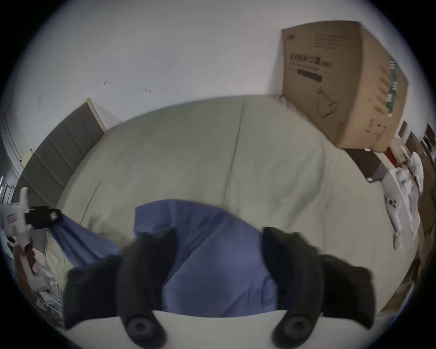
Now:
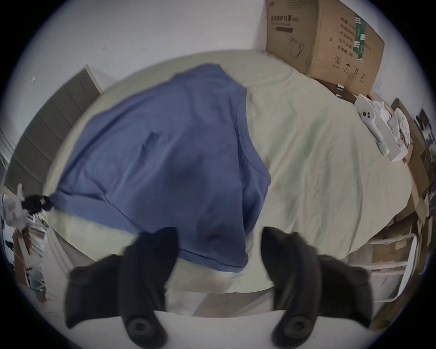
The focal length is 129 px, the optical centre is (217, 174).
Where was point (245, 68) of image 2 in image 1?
[267, 150]
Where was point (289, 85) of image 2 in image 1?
[323, 192]
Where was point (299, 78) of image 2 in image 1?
[331, 162]
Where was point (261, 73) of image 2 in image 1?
[290, 165]
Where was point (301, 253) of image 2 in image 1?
on the gripper
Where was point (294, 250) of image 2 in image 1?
on the gripper
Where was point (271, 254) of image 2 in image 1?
on the gripper
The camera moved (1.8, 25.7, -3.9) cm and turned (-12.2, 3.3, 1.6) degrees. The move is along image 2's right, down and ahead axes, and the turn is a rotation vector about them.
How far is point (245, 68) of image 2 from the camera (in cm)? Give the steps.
In image 1: (267, 150)
Lens distortion: too large to triangulate
Depth by eye ~ 37.5 cm
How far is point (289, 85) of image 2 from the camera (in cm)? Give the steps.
In image 1: (323, 192)
Lens distortion: too large to triangulate
Depth by eye ~ 29.5 cm
